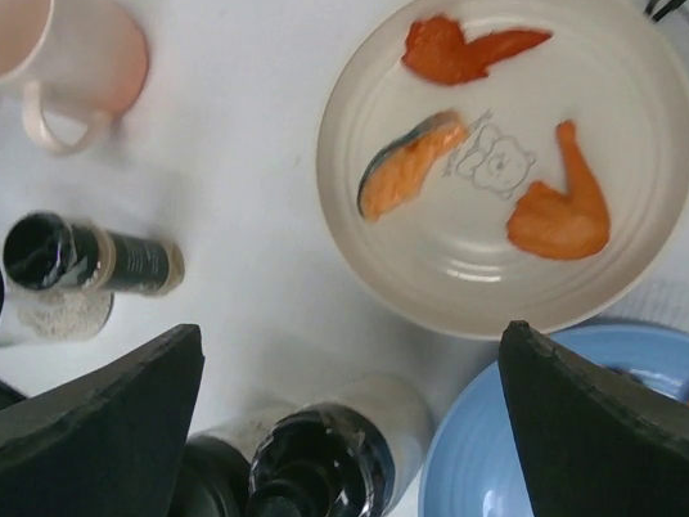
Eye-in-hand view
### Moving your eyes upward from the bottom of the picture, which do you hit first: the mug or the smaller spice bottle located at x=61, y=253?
the smaller spice bottle

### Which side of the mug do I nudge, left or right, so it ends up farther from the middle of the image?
right

